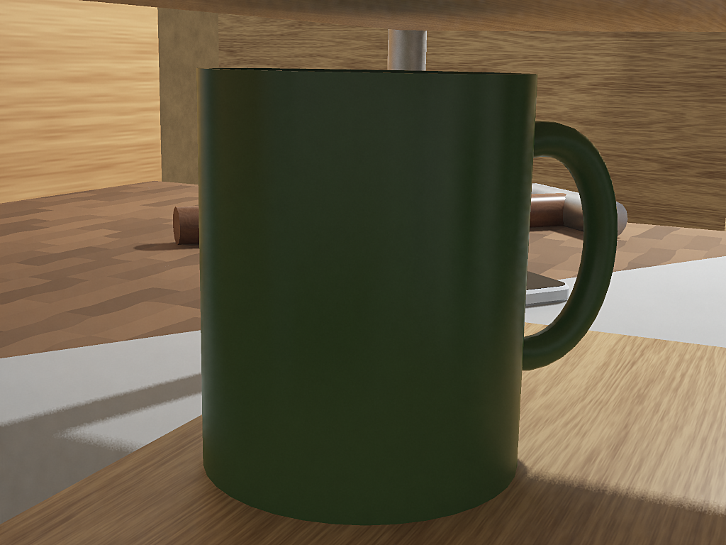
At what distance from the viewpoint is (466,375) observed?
23.5cm

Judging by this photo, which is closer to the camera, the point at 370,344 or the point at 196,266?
the point at 370,344

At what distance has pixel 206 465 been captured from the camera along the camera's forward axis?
261 millimetres

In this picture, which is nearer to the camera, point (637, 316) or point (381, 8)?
point (381, 8)

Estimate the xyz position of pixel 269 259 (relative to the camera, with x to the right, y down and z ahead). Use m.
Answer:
(-0.022, -0.003, 0.228)

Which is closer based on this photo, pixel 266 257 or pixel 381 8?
pixel 266 257

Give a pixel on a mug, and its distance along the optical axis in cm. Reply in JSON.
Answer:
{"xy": [376, 284], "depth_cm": 22.3}

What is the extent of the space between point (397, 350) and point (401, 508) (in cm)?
3.9

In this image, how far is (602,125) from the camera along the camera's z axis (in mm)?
4022

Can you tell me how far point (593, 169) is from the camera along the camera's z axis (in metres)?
0.281

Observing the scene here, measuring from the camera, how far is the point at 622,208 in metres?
0.708

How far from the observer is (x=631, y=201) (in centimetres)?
398.9

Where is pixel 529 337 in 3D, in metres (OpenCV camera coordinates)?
(0.048, 0.019, 0.290)

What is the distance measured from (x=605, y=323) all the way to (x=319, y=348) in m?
0.268

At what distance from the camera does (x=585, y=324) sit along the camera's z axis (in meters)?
0.291

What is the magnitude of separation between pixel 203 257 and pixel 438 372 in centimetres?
6.6

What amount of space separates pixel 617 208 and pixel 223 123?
52.2 centimetres

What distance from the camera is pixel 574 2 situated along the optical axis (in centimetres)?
21.4
